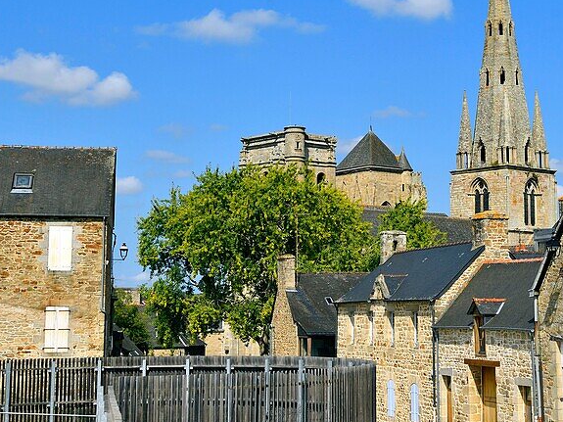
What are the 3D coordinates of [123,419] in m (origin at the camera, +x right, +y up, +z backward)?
(-2.65, -3.54, -17.85)

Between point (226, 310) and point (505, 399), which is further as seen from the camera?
point (226, 310)

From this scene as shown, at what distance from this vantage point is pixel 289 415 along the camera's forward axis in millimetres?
19227

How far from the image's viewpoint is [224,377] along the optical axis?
18999 mm

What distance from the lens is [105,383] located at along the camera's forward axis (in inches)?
861

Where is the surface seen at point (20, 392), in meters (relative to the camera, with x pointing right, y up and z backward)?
(-5.74, -3.99, -23.44)

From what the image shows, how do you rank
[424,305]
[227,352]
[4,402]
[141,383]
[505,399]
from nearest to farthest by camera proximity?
[141,383]
[4,402]
[505,399]
[424,305]
[227,352]

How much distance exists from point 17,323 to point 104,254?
9.87ft

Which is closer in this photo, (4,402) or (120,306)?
(4,402)

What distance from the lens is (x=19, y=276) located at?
29529 millimetres

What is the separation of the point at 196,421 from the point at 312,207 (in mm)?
34869

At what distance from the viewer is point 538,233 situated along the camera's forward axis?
143 feet

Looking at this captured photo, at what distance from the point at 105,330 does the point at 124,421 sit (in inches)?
529

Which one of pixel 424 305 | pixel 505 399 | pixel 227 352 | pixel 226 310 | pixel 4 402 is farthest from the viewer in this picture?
pixel 227 352

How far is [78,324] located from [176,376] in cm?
1173

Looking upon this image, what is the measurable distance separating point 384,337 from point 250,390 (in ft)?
59.5

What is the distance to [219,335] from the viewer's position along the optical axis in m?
66.4

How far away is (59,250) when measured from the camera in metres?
29.8

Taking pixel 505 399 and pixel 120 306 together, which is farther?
pixel 120 306

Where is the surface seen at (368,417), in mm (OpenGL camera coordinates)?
(1788, -4221, -20951)

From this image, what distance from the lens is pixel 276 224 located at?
170 ft

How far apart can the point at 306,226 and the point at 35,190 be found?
915 inches

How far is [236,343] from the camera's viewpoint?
6441cm
